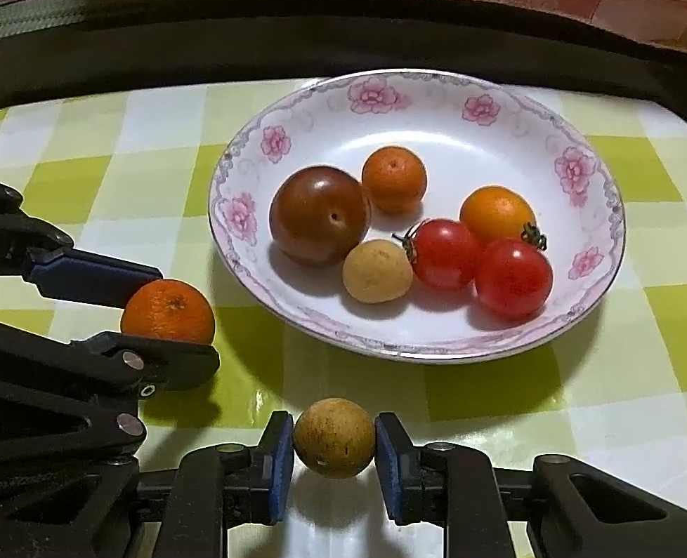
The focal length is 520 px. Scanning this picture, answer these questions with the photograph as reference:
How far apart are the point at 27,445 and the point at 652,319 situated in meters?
0.237

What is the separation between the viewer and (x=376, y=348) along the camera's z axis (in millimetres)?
168

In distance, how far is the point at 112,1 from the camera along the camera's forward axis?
0.991 feet

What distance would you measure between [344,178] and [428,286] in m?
0.055

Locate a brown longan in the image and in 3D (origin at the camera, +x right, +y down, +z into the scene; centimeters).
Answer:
(334, 438), at (-0.2, 4.1, 13.1)

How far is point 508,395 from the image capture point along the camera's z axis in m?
0.192

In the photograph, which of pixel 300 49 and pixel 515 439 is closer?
pixel 515 439

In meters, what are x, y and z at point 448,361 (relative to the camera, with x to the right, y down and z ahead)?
(0.033, 0.026, 0.161)

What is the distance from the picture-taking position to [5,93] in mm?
330

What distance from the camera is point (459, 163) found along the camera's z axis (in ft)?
0.862

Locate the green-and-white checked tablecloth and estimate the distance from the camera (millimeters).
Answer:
[680, 366], 192 millimeters

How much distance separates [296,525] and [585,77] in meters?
0.314

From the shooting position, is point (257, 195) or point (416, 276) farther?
point (257, 195)

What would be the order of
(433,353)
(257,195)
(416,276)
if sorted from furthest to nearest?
(257,195) → (416,276) → (433,353)

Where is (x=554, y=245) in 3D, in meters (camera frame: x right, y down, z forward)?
(0.096, -0.016, 0.223)

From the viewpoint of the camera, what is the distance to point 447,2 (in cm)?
28.6

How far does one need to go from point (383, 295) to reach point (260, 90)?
17.6 centimetres

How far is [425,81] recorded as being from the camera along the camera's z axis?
0.902 feet

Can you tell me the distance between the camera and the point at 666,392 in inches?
7.28
